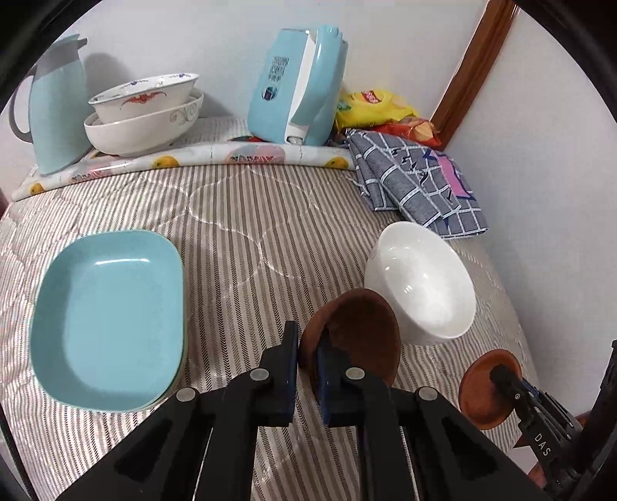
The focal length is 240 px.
Along the camera's viewing axis, the blue appliance near 296,85 is 25.5 cm out.
distance from the spot at pixel 474,179 to the folded checked cloth near 420,177 is roughly 29.2 cm
From where the picture was taken, the folded checked cloth near 420,177 is about 33.5 cm away.
Between the dark brown wooden dish near 357,335 and the spot at pixel 240,144, the one that comes first in depth is the dark brown wooden dish near 357,335.
The spot at pixel 474,179 lies at roughly 46.7 cm from the camera.
Between the spot at pixel 240,144 and the dark brown wooden dish near 357,335, the distance is 27.8 cm.
